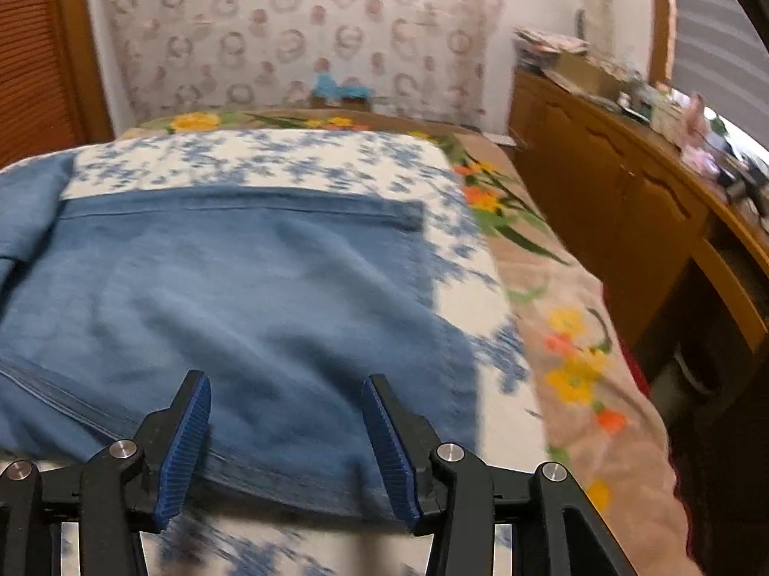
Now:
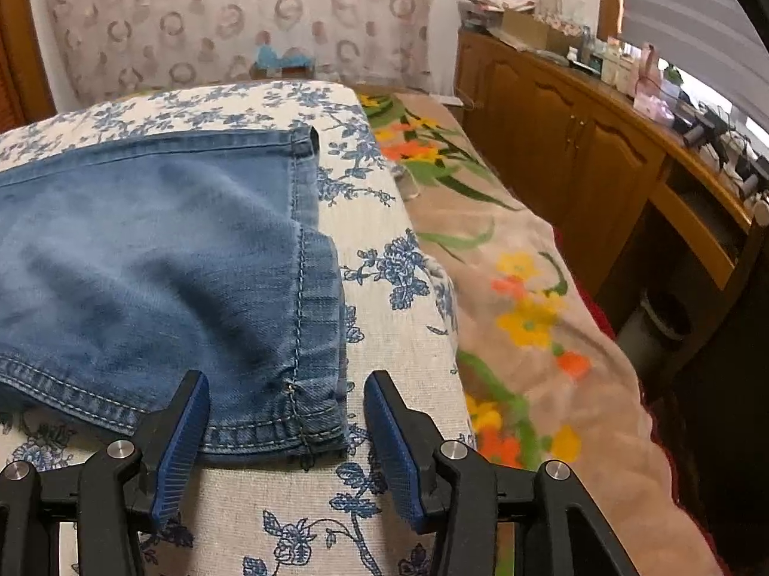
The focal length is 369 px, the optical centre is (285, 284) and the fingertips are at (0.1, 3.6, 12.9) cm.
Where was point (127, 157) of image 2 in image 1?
[236, 207]
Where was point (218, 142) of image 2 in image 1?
[332, 205]
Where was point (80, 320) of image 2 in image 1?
[221, 391]
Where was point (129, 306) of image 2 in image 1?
[273, 381]
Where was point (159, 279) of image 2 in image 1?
[298, 354]
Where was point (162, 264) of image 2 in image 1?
[301, 340]
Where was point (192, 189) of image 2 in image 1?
[315, 256]
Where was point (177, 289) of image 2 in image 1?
[321, 368]
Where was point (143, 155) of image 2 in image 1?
[254, 207]
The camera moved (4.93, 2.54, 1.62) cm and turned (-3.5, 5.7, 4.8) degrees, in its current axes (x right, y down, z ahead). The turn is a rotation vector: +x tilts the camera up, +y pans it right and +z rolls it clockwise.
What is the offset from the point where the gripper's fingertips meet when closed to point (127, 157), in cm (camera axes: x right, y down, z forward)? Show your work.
In image 1: (236, 207)
Lens distortion: too large to triangulate
Estimated depth: about 25.0 cm
Right of the camera: about -12.0 cm
Down from the camera: about -9.6 cm
From the fingertips = (right, down, depth) - fingertips = (-12.0, -9.6, 25.0) - (0.1, 3.6, 12.9) = (-12.1, -13.2, 12.1) cm
Would closing now pinch that exact spot? no
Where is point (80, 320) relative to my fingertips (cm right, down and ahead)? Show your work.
In image 1: (221, 391)
Lens distortion: too large to triangulate
Estimated depth: about 14.1 cm
Right of the camera: about -8.8 cm
Down from the camera: about 1.5 cm
From the fingertips = (right, down, depth) - fingertips = (-8.8, 1.5, 14.1) - (0.1, 3.6, 12.9) = (-8.9, -2.1, 1.2) cm
Would closing now pinch that exact spot? no
